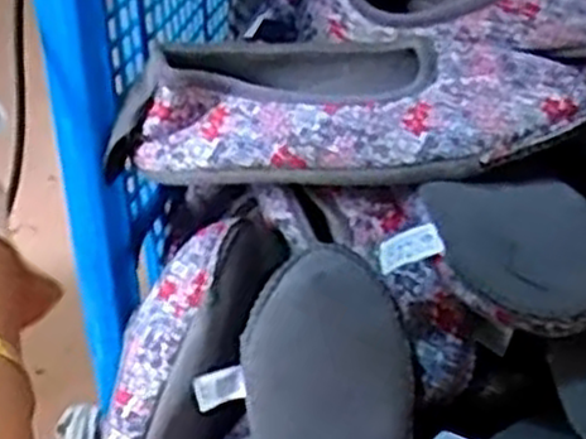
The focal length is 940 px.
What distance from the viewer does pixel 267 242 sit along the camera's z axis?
0.59m

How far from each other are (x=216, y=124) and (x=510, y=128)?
0.525 ft

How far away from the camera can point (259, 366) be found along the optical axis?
51.4cm

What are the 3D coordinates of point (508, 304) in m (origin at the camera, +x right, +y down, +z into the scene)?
(0.098, 0.039, 0.427)

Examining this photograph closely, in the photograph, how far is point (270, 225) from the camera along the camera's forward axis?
23.00 inches

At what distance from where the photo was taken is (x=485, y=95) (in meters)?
0.49

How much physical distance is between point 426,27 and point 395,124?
59mm

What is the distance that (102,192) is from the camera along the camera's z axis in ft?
1.77

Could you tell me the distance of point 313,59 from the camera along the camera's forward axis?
52.0 cm

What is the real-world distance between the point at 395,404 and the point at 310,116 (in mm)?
159

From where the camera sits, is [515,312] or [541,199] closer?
[515,312]

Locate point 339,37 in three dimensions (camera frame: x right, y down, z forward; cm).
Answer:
(2.7, -10.7, 55.6)

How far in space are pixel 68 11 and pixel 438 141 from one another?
19.8 centimetres

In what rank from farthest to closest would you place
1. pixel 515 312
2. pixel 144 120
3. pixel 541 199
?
pixel 144 120
pixel 541 199
pixel 515 312

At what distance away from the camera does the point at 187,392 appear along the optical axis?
1.664ft

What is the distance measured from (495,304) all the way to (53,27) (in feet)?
0.86

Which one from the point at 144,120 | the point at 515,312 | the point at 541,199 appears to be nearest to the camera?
the point at 515,312

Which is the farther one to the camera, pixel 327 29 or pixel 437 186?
pixel 327 29

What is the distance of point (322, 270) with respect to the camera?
0.50 metres

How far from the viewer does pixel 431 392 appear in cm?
51.7

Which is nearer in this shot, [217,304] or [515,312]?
[515,312]

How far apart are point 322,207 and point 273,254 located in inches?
2.12

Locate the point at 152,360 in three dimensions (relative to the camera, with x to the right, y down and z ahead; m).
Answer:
(-0.077, 0.077, 0.514)
